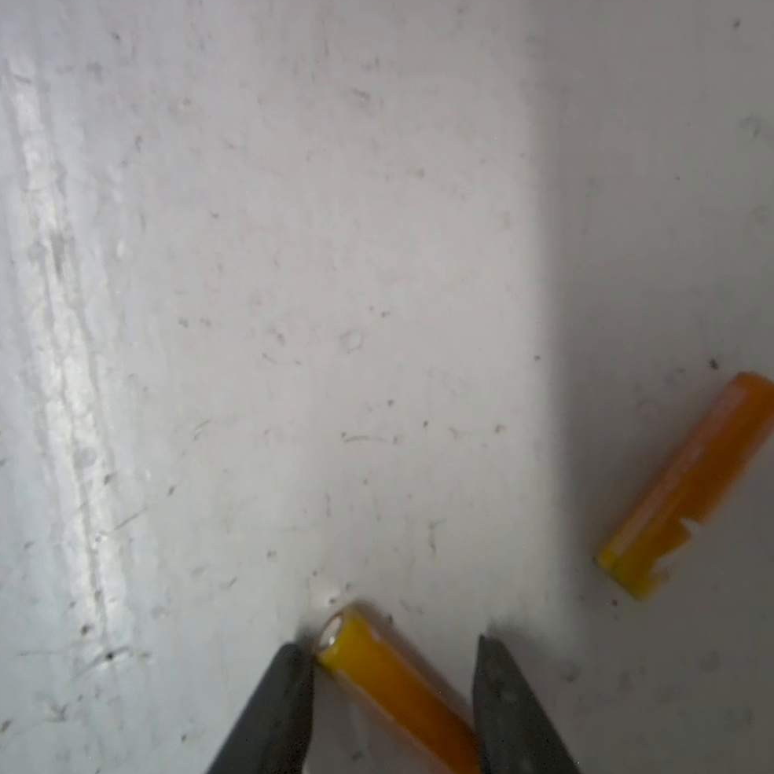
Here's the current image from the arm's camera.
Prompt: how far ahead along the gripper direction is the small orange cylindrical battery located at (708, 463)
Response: 0.014 m.

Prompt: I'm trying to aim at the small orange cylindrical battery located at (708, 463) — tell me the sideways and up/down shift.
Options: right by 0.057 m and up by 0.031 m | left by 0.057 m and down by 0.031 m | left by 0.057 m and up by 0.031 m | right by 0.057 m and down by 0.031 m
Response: right by 0.057 m and up by 0.031 m

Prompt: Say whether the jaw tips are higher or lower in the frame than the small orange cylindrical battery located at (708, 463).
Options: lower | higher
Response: lower

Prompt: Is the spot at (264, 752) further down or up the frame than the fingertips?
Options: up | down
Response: down

